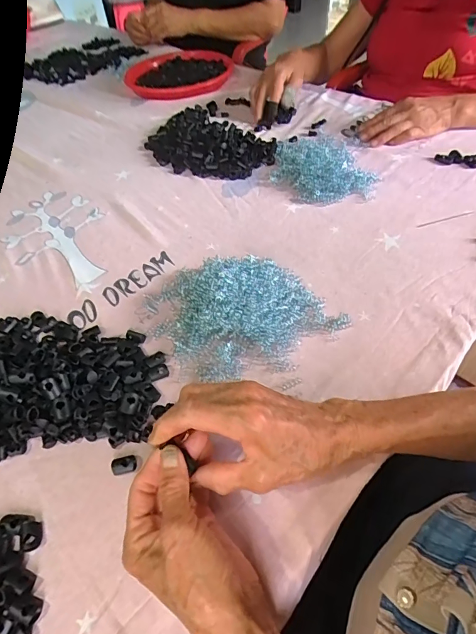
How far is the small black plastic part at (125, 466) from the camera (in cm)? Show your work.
Edges: (111, 468), (137, 462)
True size ≈ 2.4 cm
Size in pixels = √((137 − 111)² + (468 − 462)²) = 27 px
Focal length ≈ 400 px
Depth = focal length × true size / size in pixels = 400 × 2.4 / 27 = 35.6 cm
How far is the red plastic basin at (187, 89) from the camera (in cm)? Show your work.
Edges: (124, 80), (233, 71)
True size ≈ 25.2 cm
Size in pixels = √((233 − 124)² + (80 − 71)²) = 109 px
Depth = focal length × true size / size in pixels = 400 × 25.2 / 109 = 92.5 cm
